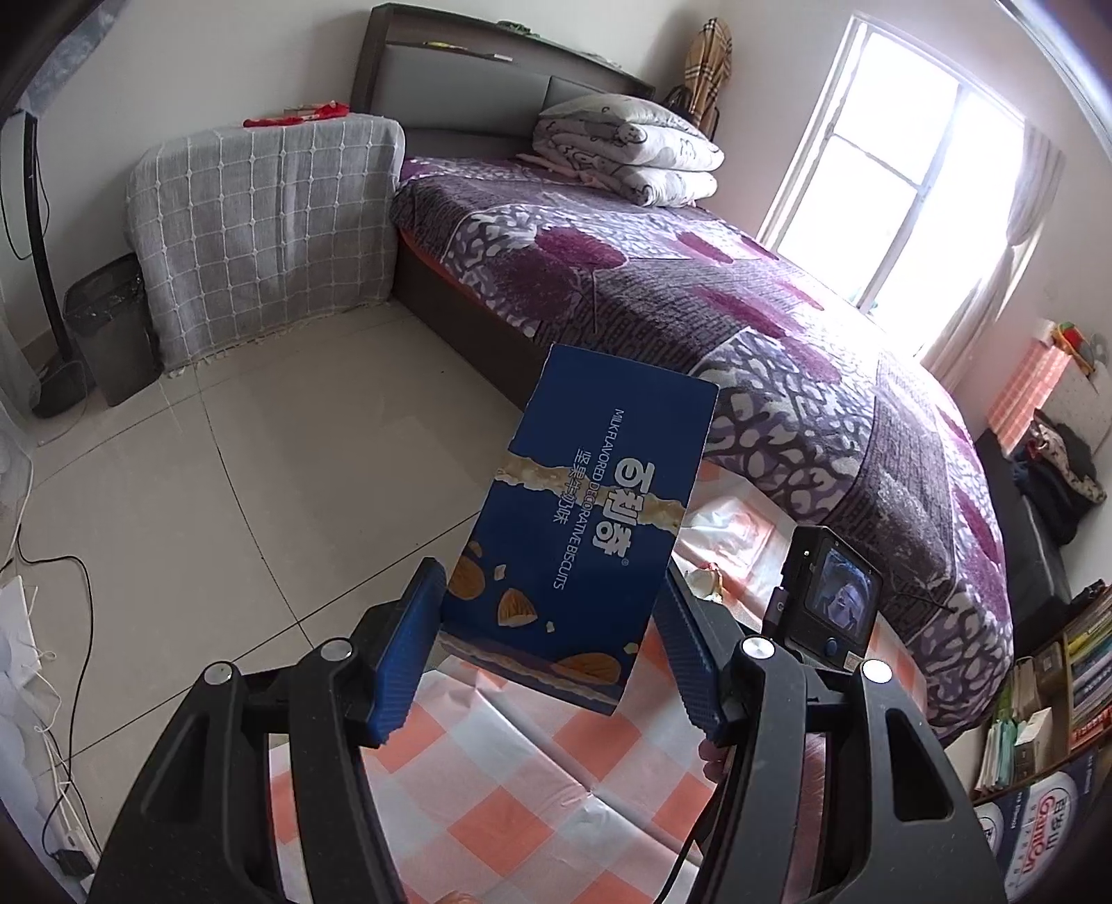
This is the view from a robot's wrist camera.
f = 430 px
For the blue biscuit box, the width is 51 mm.
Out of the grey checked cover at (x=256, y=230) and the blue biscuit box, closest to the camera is the blue biscuit box.
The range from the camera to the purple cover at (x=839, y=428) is 546 mm.
